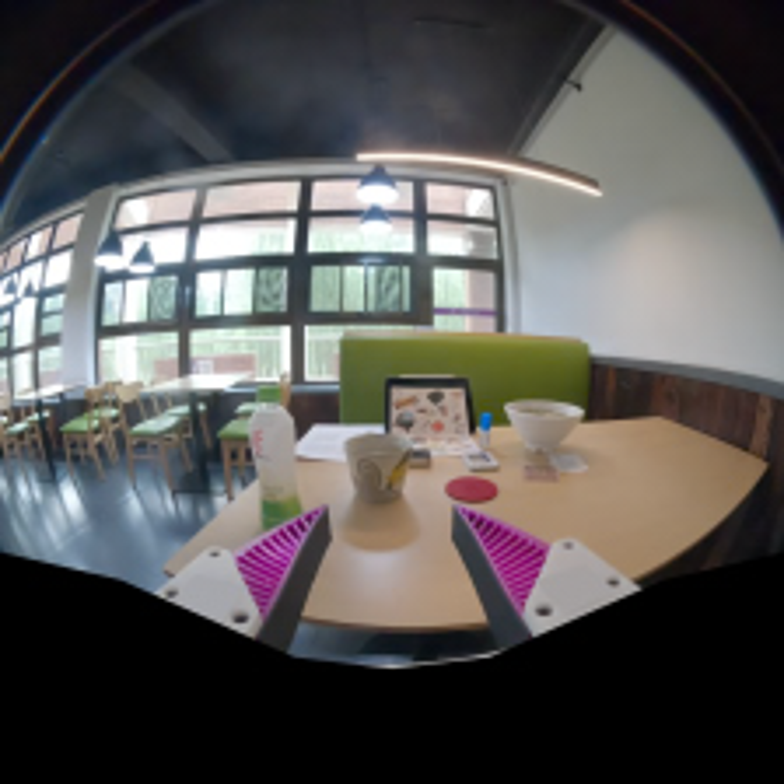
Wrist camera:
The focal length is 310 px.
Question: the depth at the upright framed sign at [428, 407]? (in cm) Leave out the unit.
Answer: 86.6

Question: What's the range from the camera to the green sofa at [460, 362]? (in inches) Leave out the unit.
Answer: 56.7

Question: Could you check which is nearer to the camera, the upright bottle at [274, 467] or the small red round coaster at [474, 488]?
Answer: upright bottle

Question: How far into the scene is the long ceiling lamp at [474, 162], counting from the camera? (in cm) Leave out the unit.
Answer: 103.1

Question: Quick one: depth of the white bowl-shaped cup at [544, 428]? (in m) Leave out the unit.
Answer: 0.602

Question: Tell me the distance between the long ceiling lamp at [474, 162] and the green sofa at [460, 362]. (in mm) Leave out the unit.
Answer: 960

